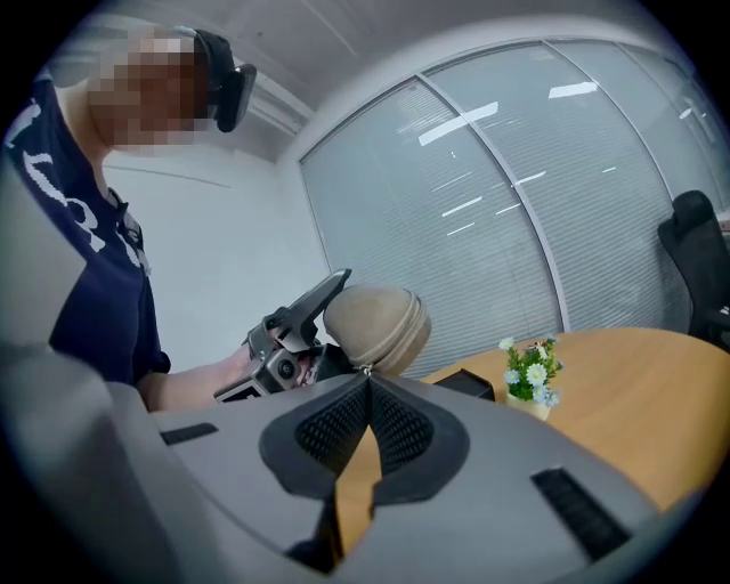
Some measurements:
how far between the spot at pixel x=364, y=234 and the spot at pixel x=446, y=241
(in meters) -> Roughly 0.442 m.
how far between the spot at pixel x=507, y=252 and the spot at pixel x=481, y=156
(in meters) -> Roughly 0.474 m.
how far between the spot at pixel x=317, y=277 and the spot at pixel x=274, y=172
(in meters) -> Roughly 1.103 m.
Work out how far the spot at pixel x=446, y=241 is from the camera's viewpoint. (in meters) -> Roughly 0.749 m.
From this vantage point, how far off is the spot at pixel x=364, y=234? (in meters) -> Roughly 0.945 m.
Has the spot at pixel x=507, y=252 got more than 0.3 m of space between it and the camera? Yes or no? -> Yes.
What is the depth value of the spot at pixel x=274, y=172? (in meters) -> Roughly 1.254 m.
